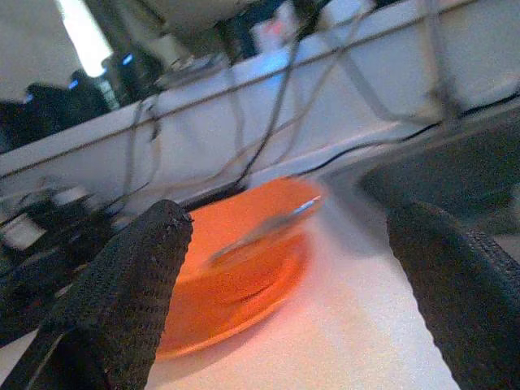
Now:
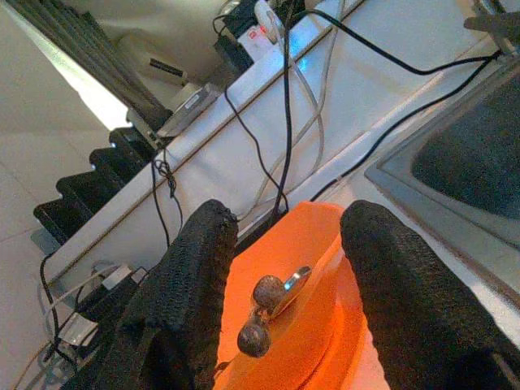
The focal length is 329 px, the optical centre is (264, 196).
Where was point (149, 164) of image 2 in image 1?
[137, 103]
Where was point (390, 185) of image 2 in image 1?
[339, 191]
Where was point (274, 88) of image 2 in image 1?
[271, 81]
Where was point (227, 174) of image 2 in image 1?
[205, 138]
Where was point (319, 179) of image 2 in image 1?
[281, 170]
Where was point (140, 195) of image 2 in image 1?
[117, 128]
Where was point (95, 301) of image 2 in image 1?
[42, 211]
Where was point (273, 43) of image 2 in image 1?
[284, 43]
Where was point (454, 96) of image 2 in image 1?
[403, 142]
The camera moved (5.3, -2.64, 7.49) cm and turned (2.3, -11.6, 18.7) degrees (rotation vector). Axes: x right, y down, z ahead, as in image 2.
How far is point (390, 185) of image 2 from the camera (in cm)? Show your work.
In image 1: (339, 191)
Lens distortion: small
With the camera's turn undone = (339, 191) rotated by (-2.3, 11.6, -18.7) degrees = (408, 167)
Parallax in x = 408 − 390 = 18 px
Pixels from centre = 408 − 264 = 144 px
Depth = (focal length × move right − pixels from centre × move ahead) / parallax = (329 × 5.3 − 144 × 7.49) / 18 = (1743.7 − 1078.56) / 18 = 665.14 / 18 = 37.0 cm
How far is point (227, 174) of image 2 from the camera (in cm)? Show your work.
In image 1: (205, 138)
Lens distortion: small
With the camera's turn undone = (205, 138) rotated by (-2.3, 11.6, -18.7) degrees = (258, 163)
Parallax in x = 258 − 227 = 31 px
Pixels from centre = 258 − 264 = -6 px
Depth = (focal length × move right − pixels from centre × move ahead) / parallax = (329 × 5.3 − (-6) × 7.49) / 31 = (1743.7 − (-44.94)) / 31 = 1788.64 / 31 = 57.7 cm
